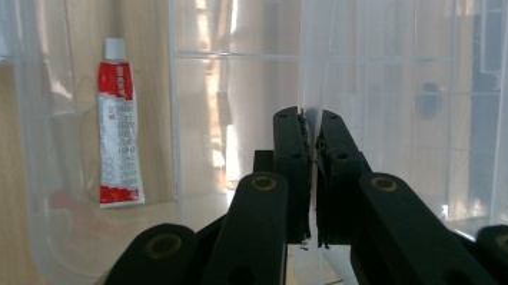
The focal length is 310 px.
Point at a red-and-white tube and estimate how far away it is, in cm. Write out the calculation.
Location: (122, 194)
Endpoints: (118, 39), (122, 205)
Size in the image = √((122 - 118)² + (205 - 39)²) = 166 px
Actual size ≈ 13.3 cm
Depth = focal length · actual size / size in the image = 310 · 13.3 / 166 = 24.8 cm
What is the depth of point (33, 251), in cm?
23.7
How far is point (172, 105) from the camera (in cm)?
27.0
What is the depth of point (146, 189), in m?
0.27
